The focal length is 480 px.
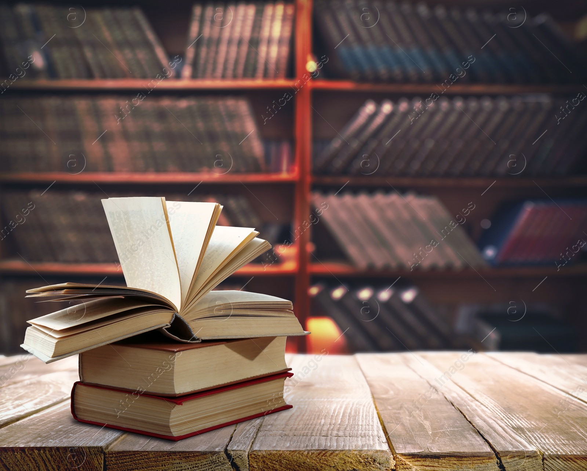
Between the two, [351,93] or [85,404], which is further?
[351,93]

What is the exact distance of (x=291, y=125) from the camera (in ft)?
7.88

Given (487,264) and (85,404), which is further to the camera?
(487,264)

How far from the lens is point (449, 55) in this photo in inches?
83.7

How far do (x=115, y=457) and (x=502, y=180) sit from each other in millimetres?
2109

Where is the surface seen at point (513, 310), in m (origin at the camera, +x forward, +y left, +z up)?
(2.46, -1.14, -0.39)

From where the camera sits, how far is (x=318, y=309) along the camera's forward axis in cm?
216

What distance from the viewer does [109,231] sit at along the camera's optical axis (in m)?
2.10

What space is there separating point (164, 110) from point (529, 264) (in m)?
1.81

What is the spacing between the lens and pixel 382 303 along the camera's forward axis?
2105 millimetres

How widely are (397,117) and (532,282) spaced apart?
3.82 ft

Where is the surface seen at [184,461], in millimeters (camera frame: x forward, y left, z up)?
(464, 106, -221)

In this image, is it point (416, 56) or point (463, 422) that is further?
point (416, 56)

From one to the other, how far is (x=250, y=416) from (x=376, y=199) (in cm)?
166

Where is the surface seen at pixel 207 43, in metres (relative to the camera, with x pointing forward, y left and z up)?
(2.12, 0.38, 0.86)

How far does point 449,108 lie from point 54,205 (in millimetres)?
1812

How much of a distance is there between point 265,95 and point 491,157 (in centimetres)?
111

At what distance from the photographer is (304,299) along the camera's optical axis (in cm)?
216

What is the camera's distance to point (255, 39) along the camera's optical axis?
2113mm

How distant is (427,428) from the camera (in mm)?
535

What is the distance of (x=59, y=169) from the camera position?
2.14 m
